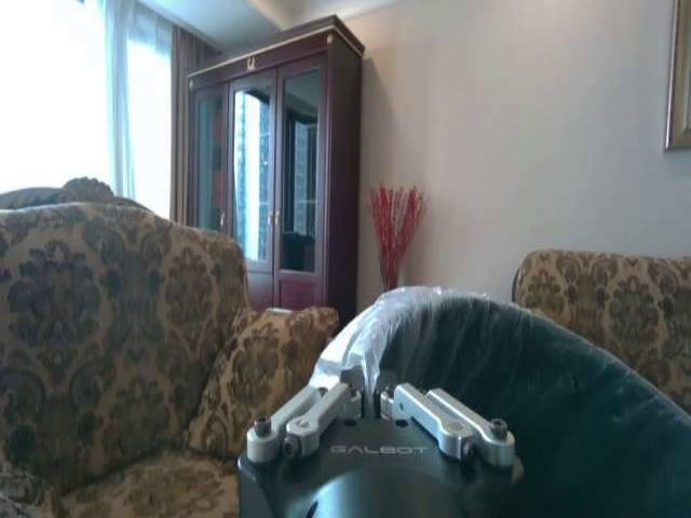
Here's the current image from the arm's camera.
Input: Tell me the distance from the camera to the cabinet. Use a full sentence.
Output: Relative to the camera, the cabinet sits at a depth of 2.59 metres.
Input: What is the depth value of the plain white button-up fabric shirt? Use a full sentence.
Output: I can't tell, because I don't see any plain white button-up fabric shirt.
